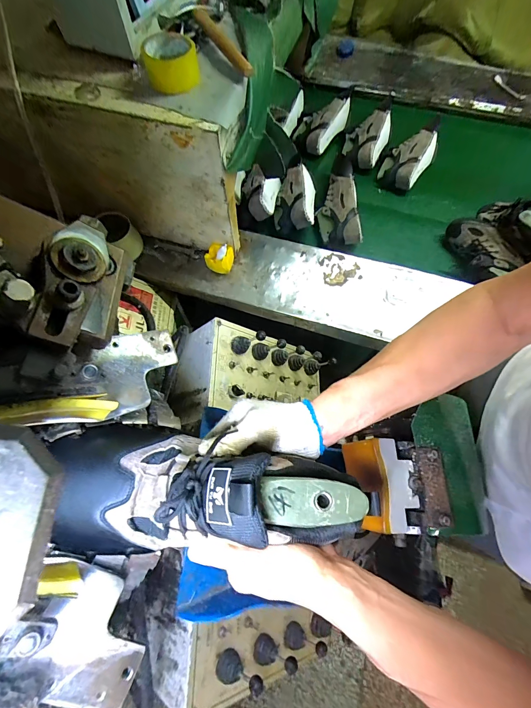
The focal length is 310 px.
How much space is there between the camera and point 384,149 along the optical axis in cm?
109.0

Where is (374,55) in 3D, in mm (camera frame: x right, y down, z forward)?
(438, -1199, 1248)

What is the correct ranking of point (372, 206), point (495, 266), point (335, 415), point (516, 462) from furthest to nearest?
point (372, 206), point (495, 266), point (516, 462), point (335, 415)

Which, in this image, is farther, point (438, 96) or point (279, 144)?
point (438, 96)

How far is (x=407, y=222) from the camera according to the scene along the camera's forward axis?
969mm

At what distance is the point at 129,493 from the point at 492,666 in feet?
1.095

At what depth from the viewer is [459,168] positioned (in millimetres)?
1054

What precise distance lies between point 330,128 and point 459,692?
1.250 meters

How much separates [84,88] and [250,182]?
0.455m

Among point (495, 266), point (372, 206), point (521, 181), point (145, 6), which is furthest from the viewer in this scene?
point (521, 181)

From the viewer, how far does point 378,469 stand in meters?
0.366

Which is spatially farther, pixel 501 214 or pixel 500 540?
pixel 501 214

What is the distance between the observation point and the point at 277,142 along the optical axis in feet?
2.513

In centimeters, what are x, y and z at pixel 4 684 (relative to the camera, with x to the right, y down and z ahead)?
(-17.4, 22.0, 20.7)

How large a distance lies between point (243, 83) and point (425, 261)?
67.2cm

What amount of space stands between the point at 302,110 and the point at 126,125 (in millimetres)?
743

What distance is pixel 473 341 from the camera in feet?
1.084

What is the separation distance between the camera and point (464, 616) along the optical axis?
121.8 centimetres

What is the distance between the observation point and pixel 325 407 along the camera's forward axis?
33.6 cm

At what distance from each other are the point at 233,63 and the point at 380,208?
0.564 m

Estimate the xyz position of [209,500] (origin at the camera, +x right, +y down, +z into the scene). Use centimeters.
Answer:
(-4.4, 11.6, 24.7)

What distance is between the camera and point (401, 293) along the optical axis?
0.822 m

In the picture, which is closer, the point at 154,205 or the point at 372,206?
the point at 154,205
